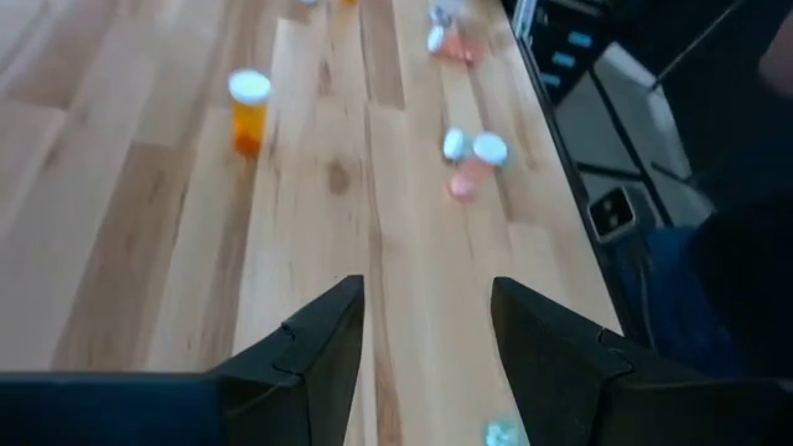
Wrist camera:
Operator question: is the white cap located at (249,82) on the right of the gripper?

no

In the robot's wrist image, does the tool tip move up or down to aim at the white cap located at (249,82)?

up

From the camera, how far is the white cap located at (249,82) (mm)? Leave out the unit.

273

